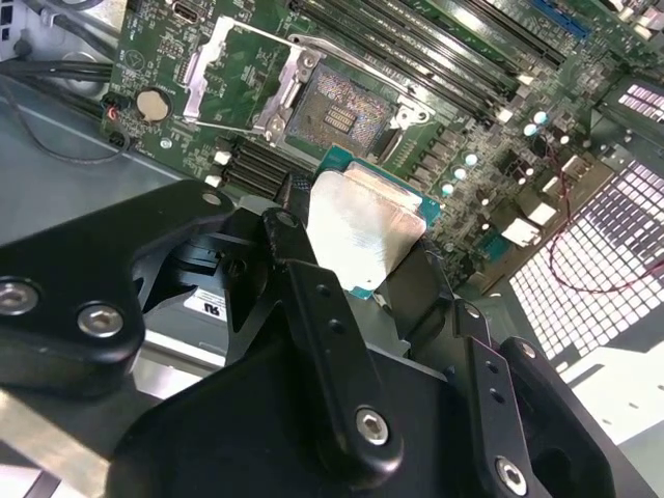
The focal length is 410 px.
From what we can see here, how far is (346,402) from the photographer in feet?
0.206

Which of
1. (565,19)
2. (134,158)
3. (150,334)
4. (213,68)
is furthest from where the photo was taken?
(134,158)

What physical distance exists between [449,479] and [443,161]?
25.2cm

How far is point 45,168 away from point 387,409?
259mm

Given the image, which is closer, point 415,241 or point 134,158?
point 415,241

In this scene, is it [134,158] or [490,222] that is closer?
[134,158]

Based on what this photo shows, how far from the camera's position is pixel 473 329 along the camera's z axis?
110 mm

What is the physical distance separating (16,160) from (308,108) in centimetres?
17.5

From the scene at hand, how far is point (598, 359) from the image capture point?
210mm

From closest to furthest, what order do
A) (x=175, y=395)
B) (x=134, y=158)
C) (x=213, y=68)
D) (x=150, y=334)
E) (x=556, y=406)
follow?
(x=175, y=395) < (x=556, y=406) < (x=150, y=334) < (x=213, y=68) < (x=134, y=158)

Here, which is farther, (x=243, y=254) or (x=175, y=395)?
(x=243, y=254)

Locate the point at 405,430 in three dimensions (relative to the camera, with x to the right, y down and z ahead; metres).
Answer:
(0.013, 0.033, 0.073)

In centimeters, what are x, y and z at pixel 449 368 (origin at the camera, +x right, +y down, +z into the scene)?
(2.8, 2.9, 9.7)

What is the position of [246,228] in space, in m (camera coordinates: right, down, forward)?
(-0.022, -0.005, 0.108)

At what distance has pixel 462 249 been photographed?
1.102 feet

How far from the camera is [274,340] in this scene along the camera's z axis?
7.9 centimetres

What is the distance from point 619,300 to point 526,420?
163 millimetres

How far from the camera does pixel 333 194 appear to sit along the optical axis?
13.7 centimetres

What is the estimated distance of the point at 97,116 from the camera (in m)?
0.292

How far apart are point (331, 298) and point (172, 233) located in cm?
3.6

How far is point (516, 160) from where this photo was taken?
28.0cm

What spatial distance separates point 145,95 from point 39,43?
81 mm

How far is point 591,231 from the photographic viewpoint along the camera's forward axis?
0.255m
